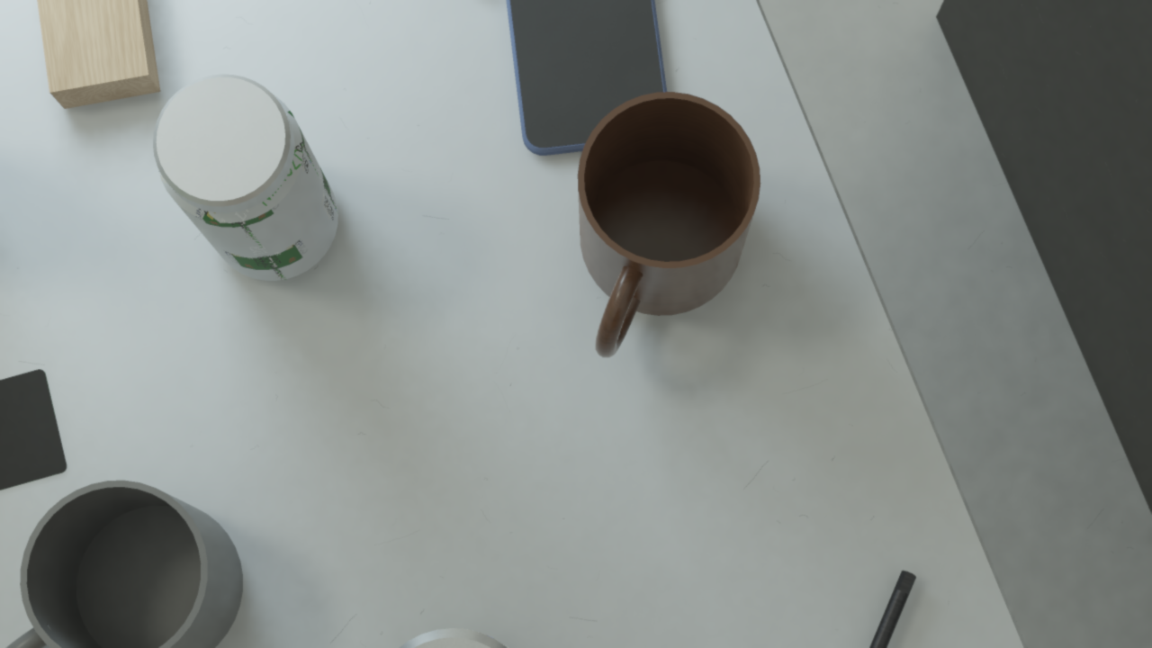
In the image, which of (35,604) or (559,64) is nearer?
(35,604)

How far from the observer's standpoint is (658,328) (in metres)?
0.928

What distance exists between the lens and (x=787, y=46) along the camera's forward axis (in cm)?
184.7

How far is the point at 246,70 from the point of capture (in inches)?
37.71

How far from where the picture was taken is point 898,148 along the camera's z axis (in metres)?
1.824

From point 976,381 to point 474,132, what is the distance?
946 mm

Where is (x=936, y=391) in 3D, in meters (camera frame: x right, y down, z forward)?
(0.344, 0.064, 1.775)

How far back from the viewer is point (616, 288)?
0.842 metres

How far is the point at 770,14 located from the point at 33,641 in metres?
1.201

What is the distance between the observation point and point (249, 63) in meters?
0.959

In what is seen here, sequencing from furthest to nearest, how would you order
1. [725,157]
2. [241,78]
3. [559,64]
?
[559,64] > [725,157] > [241,78]

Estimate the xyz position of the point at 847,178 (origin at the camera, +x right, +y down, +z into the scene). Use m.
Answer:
(0.265, -0.142, 1.819)

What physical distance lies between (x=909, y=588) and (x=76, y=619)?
0.398 metres

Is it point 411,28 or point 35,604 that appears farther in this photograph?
point 411,28

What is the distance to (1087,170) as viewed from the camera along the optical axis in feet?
5.222

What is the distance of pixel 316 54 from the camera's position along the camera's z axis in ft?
3.146

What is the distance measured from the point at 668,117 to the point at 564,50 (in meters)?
0.101

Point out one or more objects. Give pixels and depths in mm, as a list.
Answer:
- mug (663, 207): 936 mm
